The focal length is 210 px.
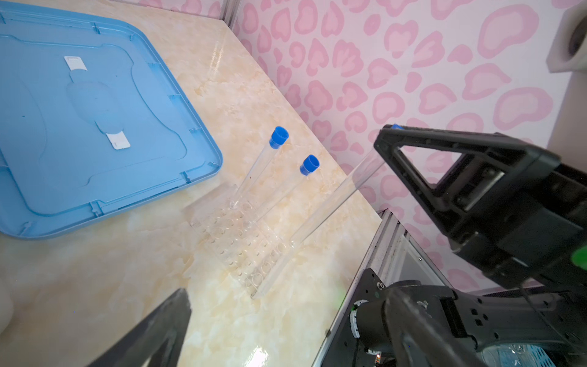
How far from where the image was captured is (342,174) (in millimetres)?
542

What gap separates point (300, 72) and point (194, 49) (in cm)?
27.9

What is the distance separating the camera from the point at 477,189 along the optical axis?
127mm

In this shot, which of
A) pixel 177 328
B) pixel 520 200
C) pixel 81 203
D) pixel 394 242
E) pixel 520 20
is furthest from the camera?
pixel 394 242

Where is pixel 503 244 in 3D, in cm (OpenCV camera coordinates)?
(12.3, 3.2, 11.6)

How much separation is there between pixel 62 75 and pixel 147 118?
0.112 meters

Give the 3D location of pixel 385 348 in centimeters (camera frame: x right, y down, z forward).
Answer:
(14.4, 22.4, 29.8)

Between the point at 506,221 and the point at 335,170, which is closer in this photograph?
the point at 506,221

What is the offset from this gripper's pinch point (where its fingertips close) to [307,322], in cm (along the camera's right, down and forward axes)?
(3.3, 14.2, 21.0)

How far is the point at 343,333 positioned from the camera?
1.036ft

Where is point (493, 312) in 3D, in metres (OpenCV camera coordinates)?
(0.254, 0.148, 0.250)

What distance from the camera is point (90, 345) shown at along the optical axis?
189mm

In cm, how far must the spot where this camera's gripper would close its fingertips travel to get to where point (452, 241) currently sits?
12.1

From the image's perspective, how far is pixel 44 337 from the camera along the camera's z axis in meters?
0.178

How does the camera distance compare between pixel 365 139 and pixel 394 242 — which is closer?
pixel 394 242

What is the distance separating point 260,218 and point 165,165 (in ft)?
0.530

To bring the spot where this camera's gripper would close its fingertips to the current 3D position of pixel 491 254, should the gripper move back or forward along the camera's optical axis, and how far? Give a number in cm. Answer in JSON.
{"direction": "forward", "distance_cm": 2.8}

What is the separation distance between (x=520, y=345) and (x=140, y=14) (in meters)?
0.804

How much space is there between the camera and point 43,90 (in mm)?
265

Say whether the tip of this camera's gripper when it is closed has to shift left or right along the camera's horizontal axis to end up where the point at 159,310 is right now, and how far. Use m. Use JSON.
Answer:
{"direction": "left", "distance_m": 0.048}

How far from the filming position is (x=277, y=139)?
0.709 ft

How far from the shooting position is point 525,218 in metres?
0.112

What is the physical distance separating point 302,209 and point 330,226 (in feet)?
0.233

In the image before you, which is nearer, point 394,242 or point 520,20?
point 520,20

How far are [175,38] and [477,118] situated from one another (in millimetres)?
656

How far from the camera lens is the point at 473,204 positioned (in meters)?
0.128

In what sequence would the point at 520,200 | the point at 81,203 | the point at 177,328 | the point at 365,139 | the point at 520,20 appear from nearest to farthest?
the point at 177,328
the point at 520,200
the point at 81,203
the point at 520,20
the point at 365,139
